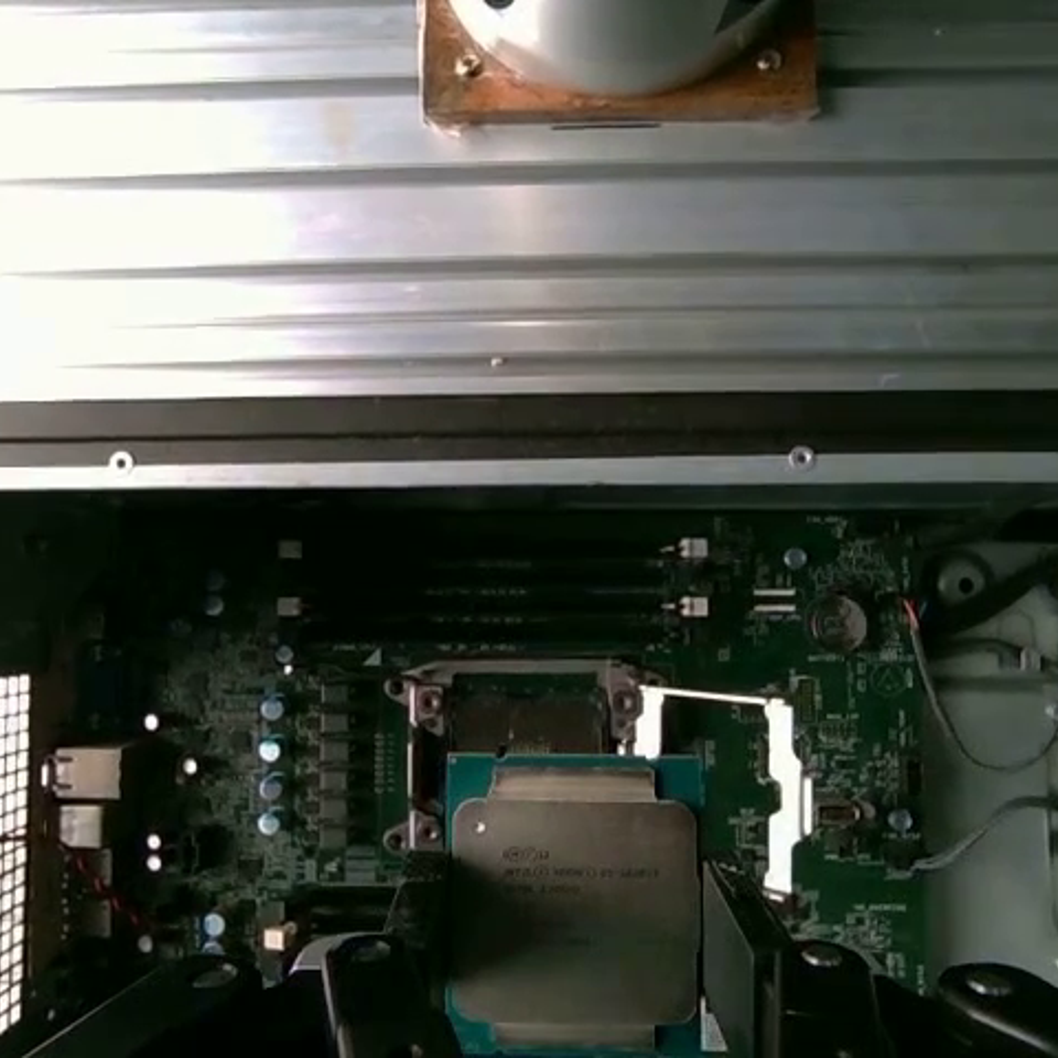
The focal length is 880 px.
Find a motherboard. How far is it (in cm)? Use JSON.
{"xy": [316, 655], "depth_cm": 32.1}
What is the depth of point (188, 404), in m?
0.18
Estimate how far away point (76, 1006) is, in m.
0.30
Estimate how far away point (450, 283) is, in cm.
35.2
